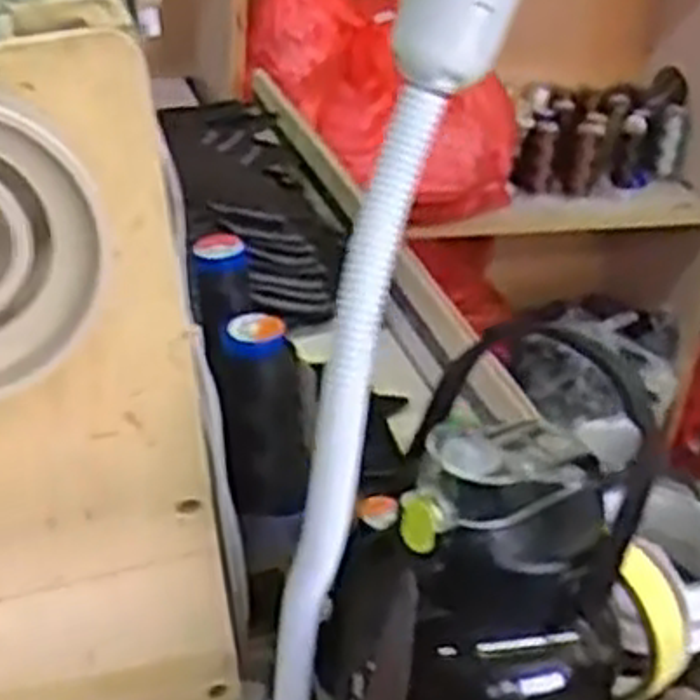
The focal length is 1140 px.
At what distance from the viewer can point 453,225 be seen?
182.6 centimetres

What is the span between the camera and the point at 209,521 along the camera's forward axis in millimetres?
537

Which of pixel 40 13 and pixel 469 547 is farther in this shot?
pixel 469 547

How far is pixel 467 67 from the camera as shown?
391 millimetres

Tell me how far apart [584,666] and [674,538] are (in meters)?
0.154

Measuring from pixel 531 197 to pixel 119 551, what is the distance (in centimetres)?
148.8

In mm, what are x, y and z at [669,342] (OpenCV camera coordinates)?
(554, -16, 2056)

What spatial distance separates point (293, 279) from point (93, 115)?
2.005 ft

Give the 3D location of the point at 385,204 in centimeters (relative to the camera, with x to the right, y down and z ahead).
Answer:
(1.2, -5.2, 40.5)

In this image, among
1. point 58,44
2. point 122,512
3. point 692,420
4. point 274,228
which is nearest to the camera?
point 58,44

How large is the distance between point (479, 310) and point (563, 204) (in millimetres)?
223

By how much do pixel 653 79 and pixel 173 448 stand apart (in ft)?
6.011

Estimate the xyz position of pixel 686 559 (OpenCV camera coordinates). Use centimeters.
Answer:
(18.1, 11.3, 64.7)

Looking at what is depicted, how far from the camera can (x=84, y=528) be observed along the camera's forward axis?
1.689 ft

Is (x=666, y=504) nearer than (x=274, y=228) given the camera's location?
Yes

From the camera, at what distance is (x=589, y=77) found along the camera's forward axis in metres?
2.381

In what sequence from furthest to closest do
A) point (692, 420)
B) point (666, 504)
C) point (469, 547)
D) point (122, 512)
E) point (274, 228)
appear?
point (692, 420), point (274, 228), point (666, 504), point (122, 512), point (469, 547)

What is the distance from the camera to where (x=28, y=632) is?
0.546m

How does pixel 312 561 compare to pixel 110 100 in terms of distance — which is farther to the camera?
pixel 312 561

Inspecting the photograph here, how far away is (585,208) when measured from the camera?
1.912 metres

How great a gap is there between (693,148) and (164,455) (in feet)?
5.602

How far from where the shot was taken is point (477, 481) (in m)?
0.472

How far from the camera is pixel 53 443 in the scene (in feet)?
1.515
